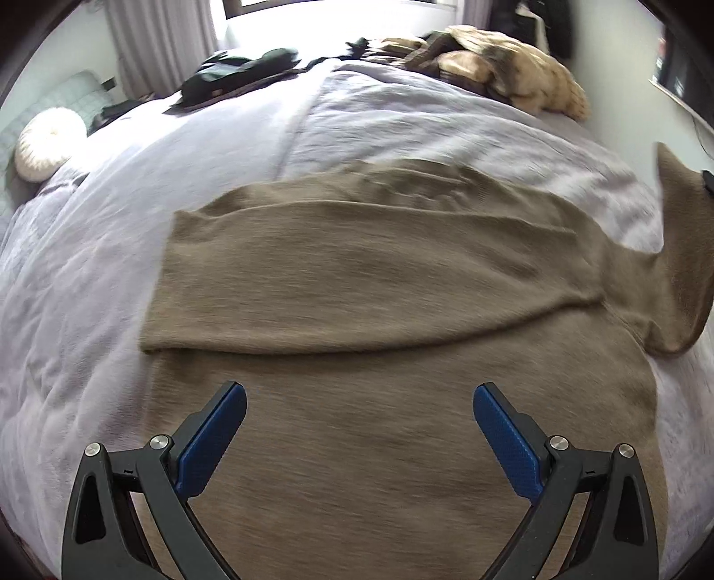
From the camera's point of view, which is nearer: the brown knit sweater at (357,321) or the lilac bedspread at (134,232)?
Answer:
the brown knit sweater
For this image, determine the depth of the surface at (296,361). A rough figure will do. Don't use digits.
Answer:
seven inches
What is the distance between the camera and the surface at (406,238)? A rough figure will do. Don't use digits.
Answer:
eight inches
